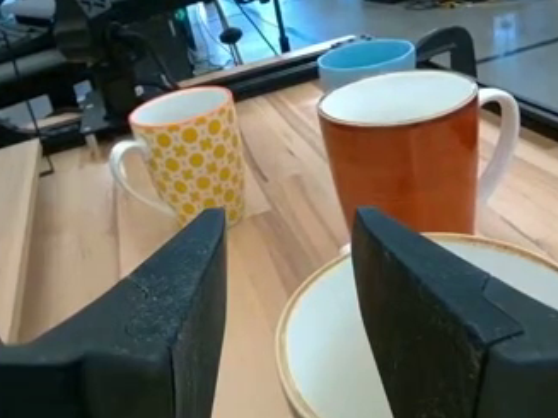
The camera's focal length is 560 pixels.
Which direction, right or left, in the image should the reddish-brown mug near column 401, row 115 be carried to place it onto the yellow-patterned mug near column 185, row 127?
left
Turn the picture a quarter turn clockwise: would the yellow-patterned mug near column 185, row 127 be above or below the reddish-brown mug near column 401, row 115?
above
